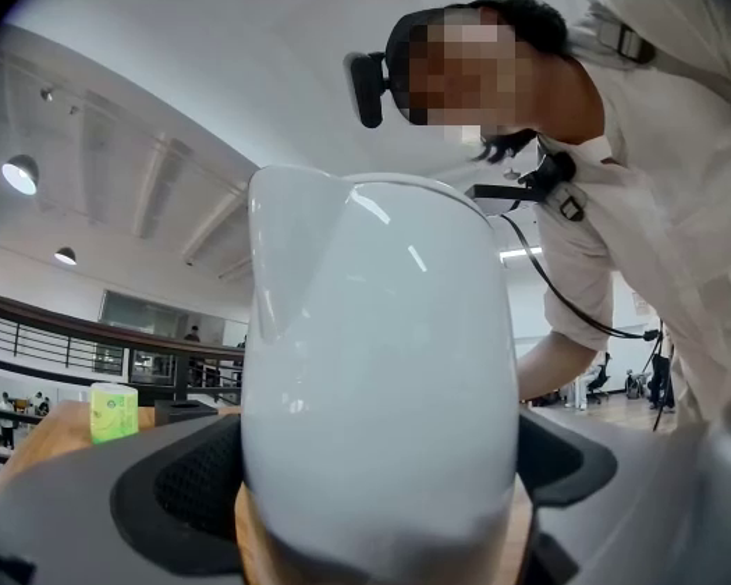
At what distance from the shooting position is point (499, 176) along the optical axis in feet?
8.806

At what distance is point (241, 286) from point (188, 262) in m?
1.768

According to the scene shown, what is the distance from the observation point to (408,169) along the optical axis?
2909 mm

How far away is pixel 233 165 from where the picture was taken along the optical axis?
4.078 ft

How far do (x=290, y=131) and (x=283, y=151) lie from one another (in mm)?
306

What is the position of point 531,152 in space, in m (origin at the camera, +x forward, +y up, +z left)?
(2.114, 1.966, -2.168)

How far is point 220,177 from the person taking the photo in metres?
2.843

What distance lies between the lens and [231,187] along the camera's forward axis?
10.053 feet

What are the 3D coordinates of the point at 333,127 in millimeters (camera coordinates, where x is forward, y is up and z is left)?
(2189, 1957, 399)

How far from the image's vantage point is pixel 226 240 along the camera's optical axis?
440.0cm

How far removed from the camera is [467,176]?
2.814m

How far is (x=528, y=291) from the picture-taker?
3.907m

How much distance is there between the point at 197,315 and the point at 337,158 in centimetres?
558.5

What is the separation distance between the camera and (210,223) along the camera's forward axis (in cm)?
382.9

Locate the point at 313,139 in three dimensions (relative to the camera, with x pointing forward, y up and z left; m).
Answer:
(1.934, 1.572, 0.541)
